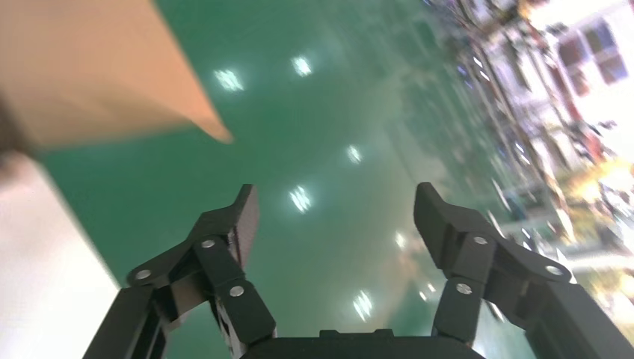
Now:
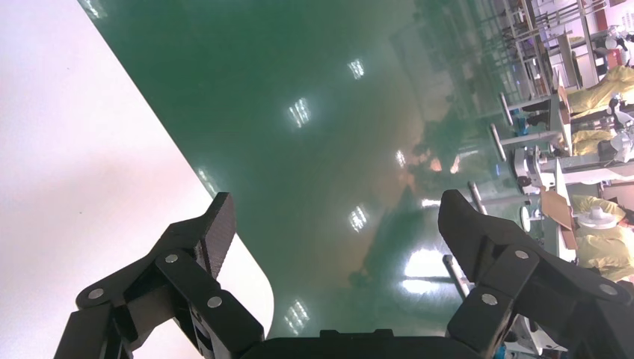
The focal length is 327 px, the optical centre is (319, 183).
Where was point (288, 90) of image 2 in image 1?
[300, 277]
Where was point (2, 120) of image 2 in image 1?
out of view
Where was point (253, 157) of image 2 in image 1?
out of view
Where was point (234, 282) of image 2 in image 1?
out of view
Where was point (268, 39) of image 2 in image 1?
[280, 232]
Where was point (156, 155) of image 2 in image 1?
out of view
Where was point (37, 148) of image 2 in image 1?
out of view
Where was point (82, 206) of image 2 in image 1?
out of view
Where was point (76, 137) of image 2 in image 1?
out of view
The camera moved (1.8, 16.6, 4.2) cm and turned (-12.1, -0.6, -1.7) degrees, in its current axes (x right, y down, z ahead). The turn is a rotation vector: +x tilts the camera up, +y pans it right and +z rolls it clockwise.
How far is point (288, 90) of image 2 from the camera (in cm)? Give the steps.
In image 1: (300, 277)
Lens distortion: small
With the camera's turn undone = (300, 277) rotated by (12.1, 0.6, 1.7) degrees = (302, 205)
Shift in y = 205 − 90 = 115 px
Pixels from centre = 205 − 183 = 22 px
Depth = (focal length × move down − pixels from centre × move ahead) ÷ shift = (327 × 16.6 − 22 × 4.2) ÷ 115 = (5428.2 − 92.4) ÷ 115 = 5335.8 ÷ 115 = 46.4 cm
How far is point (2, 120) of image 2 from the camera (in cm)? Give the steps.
In image 1: out of view, so can't triangulate
Depth ≈ 21.4 cm
